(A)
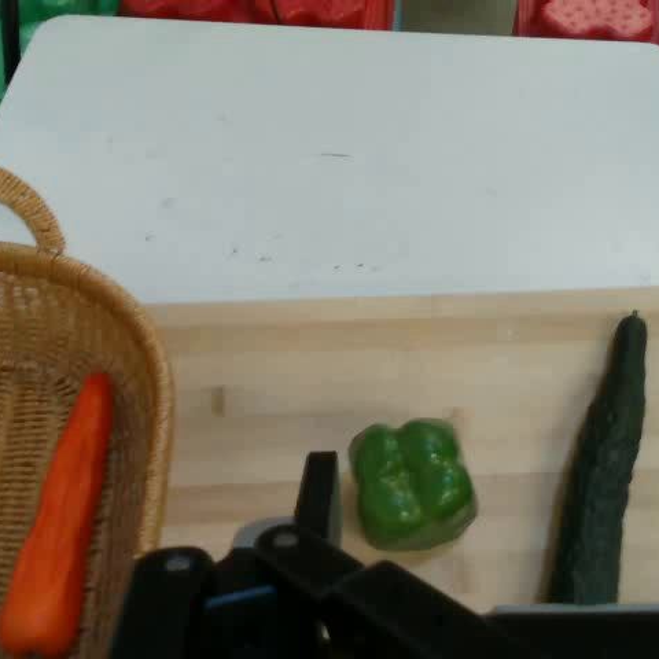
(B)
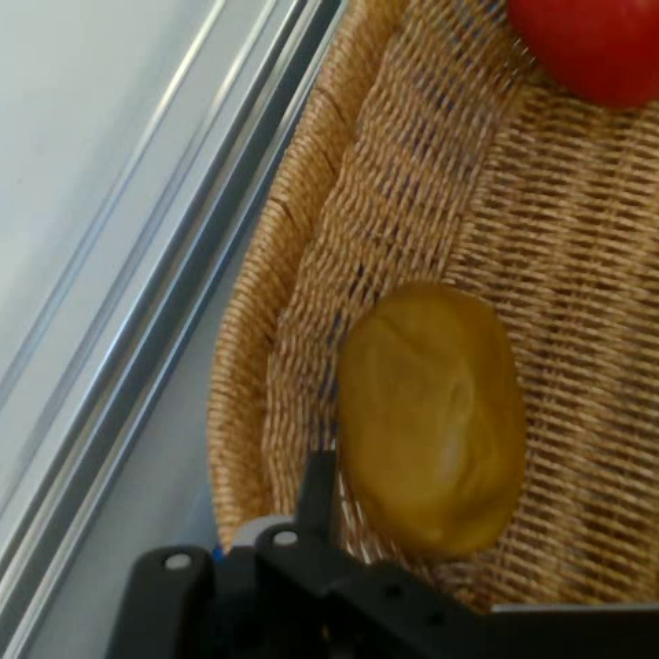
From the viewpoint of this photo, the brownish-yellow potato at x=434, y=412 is 24.6 cm away.
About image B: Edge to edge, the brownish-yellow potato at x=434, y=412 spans 5.9 cm.
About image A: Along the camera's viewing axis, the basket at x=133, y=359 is 48.9 cm out.
